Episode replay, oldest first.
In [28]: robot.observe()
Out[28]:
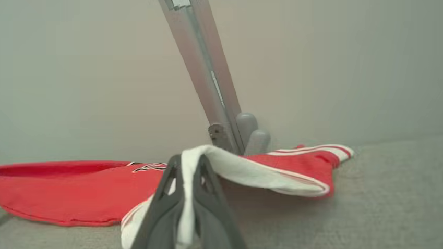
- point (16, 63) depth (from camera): 18.1 inches
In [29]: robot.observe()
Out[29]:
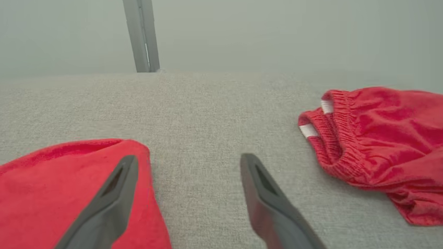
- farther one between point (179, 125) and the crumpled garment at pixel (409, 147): point (179, 125)
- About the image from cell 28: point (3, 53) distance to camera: 17.7 inches
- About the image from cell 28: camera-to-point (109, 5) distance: 15.3 inches
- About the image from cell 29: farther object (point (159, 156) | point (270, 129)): point (270, 129)
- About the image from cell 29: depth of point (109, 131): 11.1 inches
